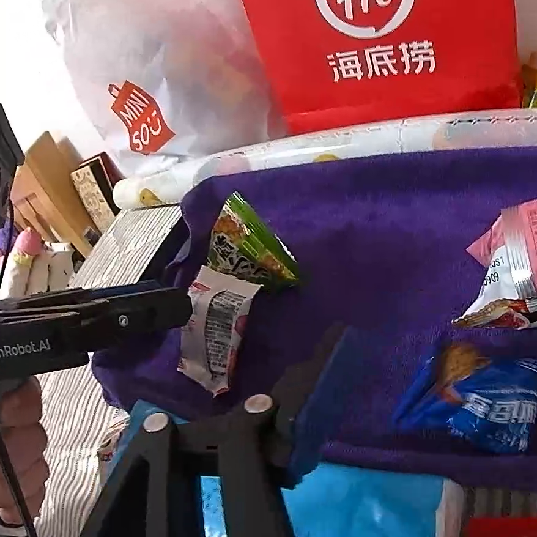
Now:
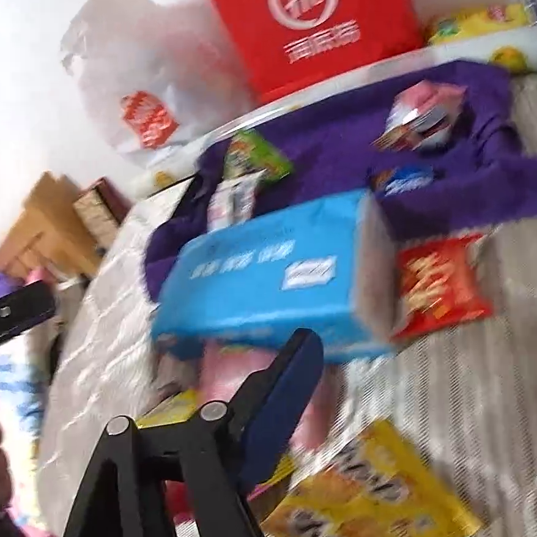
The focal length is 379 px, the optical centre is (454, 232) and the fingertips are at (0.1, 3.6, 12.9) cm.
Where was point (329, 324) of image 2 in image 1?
out of view
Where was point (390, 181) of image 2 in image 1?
[471, 388]
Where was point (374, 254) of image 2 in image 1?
out of view
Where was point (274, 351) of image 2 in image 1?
out of view
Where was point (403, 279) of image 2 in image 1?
out of view
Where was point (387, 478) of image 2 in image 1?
out of view
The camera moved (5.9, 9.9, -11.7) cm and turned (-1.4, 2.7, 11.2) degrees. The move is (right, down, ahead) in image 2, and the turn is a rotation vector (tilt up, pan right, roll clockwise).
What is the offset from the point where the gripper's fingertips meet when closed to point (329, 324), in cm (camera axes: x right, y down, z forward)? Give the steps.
Same point in image 1: out of view, so can't triangulate
Estimated depth ≈ 16.4 cm
Right of the camera ≈ -5.8 cm
Down from the camera ≈ 4.2 cm
From the fingertips = (right, down, depth) − fingertips = (-5.8, 4.2, 16.4) − (0.1, 3.6, 12.9) = (-5.9, 0.6, 3.5) cm
If I closed now, would that point be between the fingertips? no
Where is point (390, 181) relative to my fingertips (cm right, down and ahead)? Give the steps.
Same point in image 1: (471, 388)
Lens distortion: small
Corrected for the turn = (471, 388) rotated by (1.4, -2.7, -11.2) degrees = (482, 372)
Parallax in y = 372 − 181 = 191 px
Pixels from centre = 372 − 232 = 140 px
Depth = (focal length × move down − pixels from centre × move ahead) / parallax = (379 × 9.9 − 140 × (-11.7)) / 191 = (3752.1 − (-1638)) / 191 = 5390.1 / 191 = 28.2 cm
Right of the camera = (x − centre x) × depth / focal length = (390 − 454) × 28.2 / 379 = -4.8 cm
Down from the camera = (y − centre y) × depth / focal length = (181 − 232) × 28.2 / 379 = -3.8 cm
From the fingertips = (right, down, depth) − fingertips = (-4.8, -3.8, 28.2) − (0.1, 3.6, 12.9) = (-4.9, -7.4, 15.3) cm
If I closed now, would that point be between the fingertips? no
